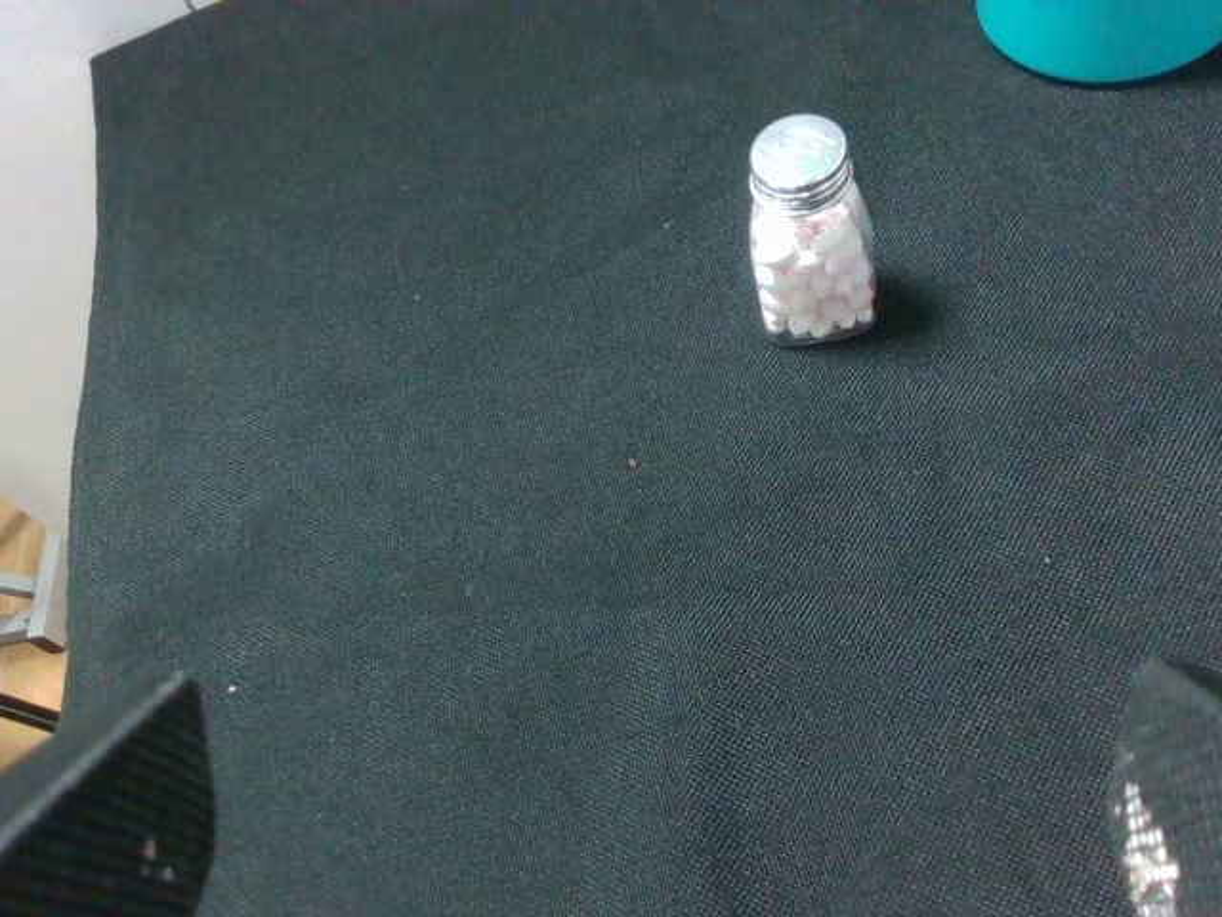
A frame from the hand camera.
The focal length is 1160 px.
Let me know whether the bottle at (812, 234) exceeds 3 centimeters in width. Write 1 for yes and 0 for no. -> 1
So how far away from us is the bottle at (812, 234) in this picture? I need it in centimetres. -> 39.2 centimeters
